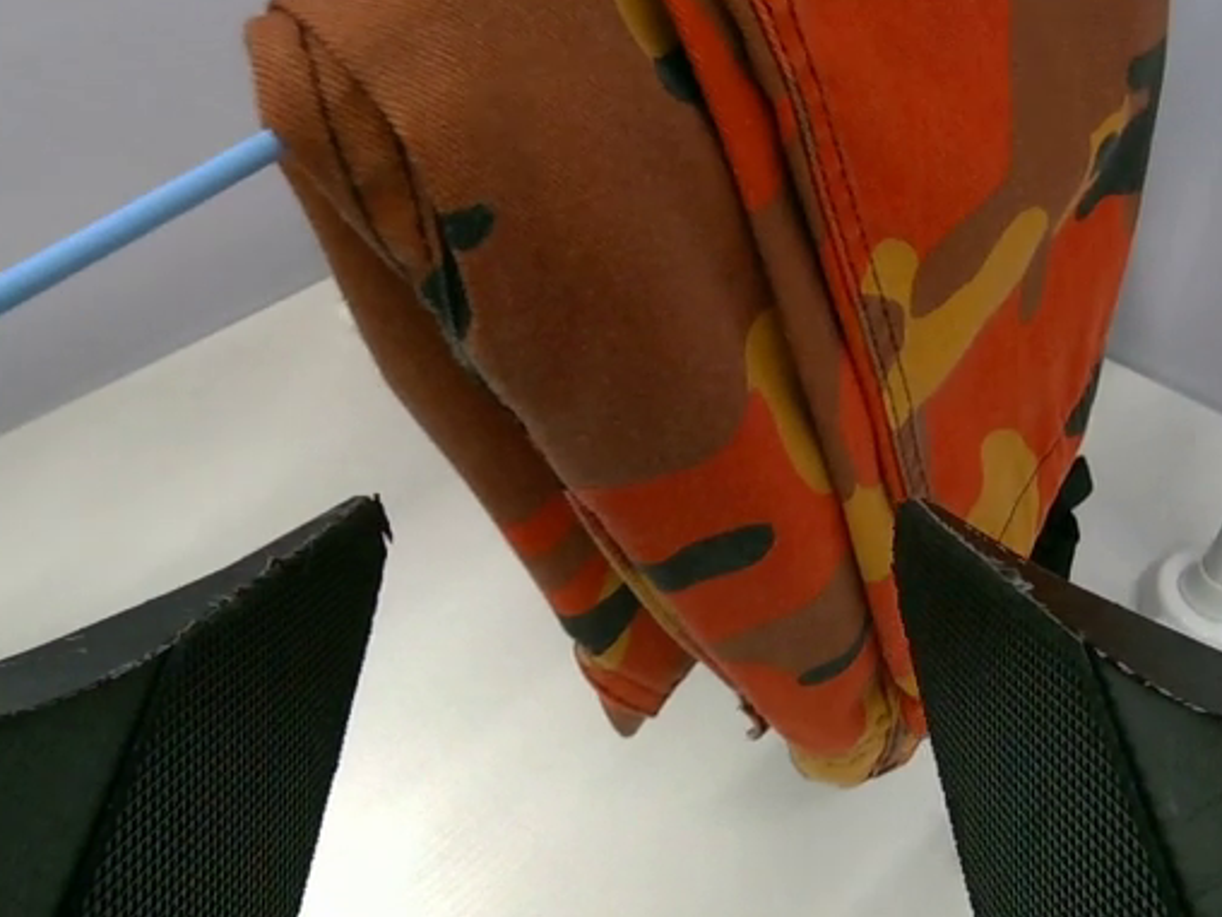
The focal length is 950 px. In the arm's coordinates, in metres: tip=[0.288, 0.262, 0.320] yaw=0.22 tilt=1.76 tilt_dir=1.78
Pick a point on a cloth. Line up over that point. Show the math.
Cloth: pixel (718, 140)
Where the gripper would land: below the picture
Gap right in the picture ≈ 0.016 m
Gap up in the picture ≈ 0.035 m
Picture right, in the arm's axes = (cos(yaw), sin(yaw)) = (cos(0.22), sin(0.22)) = (0.976, 0.218)
Picture up, in the arm's axes = (-sin(yaw), cos(yaw)) = (-0.218, 0.976)
Move = gap right × picture right + gap up × picture up = 0.016 × (0.976, 0.218) + 0.035 × (-0.218, 0.976) = (0.008, 0.038) m
New position = tip + move = (0.288, 0.262) + (0.008, 0.038) = (0.296, 0.300) m
Distance to move = √(0.008² + 0.038²) = 0.039 m
Already lined up (within 0.02 m)? 0.039 ≥ 0.02, so no
